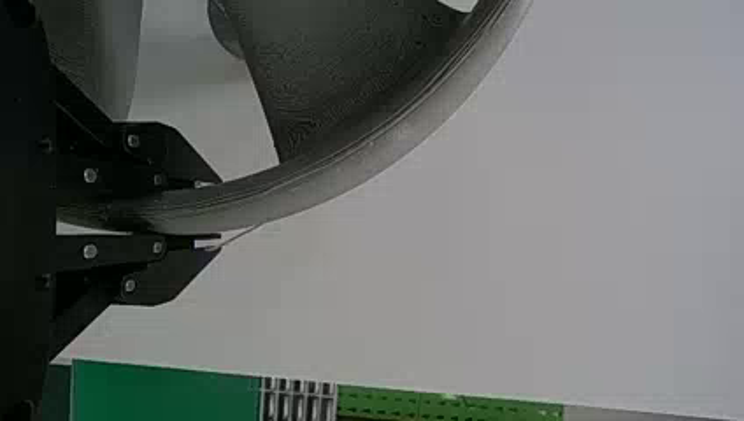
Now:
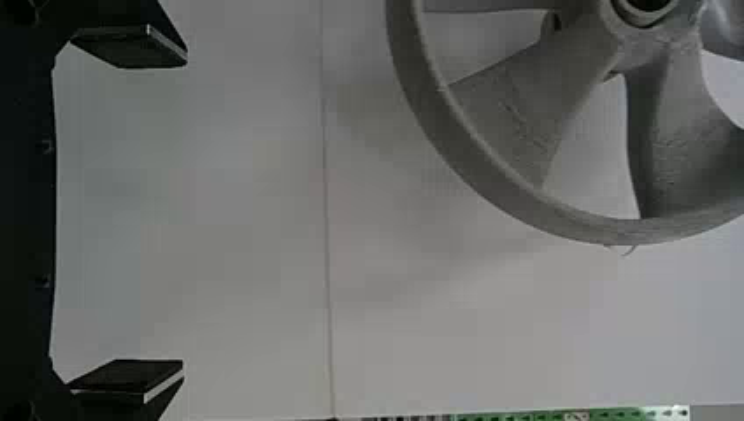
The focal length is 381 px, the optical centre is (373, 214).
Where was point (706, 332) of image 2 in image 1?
[393, 325]
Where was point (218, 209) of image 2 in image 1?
out of view
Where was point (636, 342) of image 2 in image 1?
[326, 326]
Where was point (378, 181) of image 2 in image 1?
hidden
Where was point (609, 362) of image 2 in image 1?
[299, 340]
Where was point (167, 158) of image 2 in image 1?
out of view
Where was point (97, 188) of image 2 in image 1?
out of view
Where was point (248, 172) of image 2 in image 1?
out of view
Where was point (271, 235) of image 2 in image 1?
out of view
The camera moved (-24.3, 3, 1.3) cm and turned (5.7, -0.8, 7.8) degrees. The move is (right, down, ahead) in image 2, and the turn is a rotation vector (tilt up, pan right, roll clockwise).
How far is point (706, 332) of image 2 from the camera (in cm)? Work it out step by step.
In image 1: (393, 325)
Lens distortion: small
With the camera's turn undone = (393, 325) rotated by (-5.7, 0.8, -7.8) degrees = (417, 363)
Disparity in x = 417 − 706 = -289 px
Pixels from centre = 417 − 373 = 44 px
Depth = (focal length × move right − pixels from centre × move ahead) / disparity = (381 × (-24.3) − 44 × 1.3) / (-289) = (-9258.3 − 57.2) / (-289) = -9315.5 / (-289) = 32.2 cm
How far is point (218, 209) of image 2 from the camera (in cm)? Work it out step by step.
In image 1: out of view, so can't triangulate
Depth ≈ 31.9 cm
